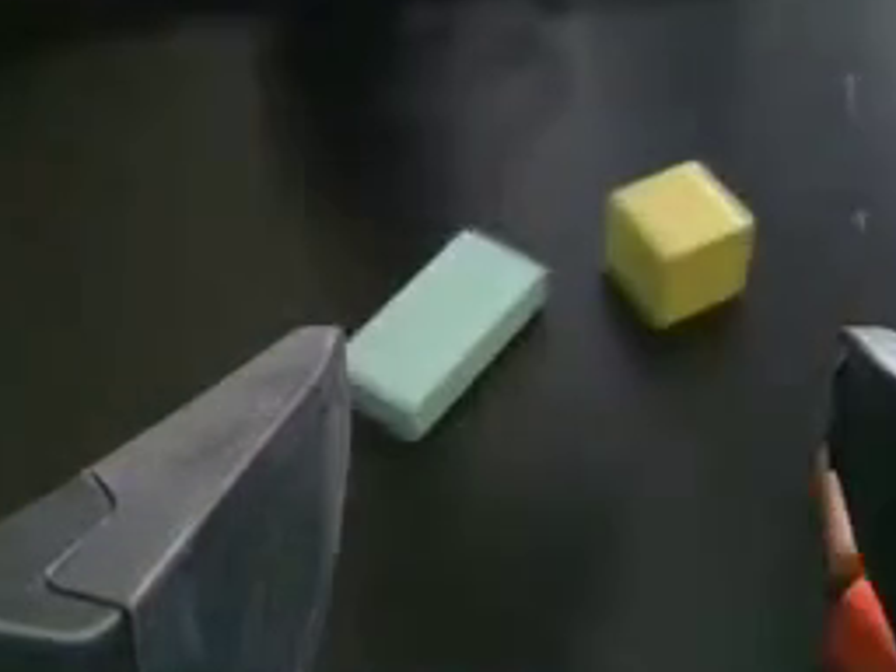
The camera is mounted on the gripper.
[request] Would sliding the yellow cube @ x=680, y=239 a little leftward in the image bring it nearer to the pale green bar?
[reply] yes
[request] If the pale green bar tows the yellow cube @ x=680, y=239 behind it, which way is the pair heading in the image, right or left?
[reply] left
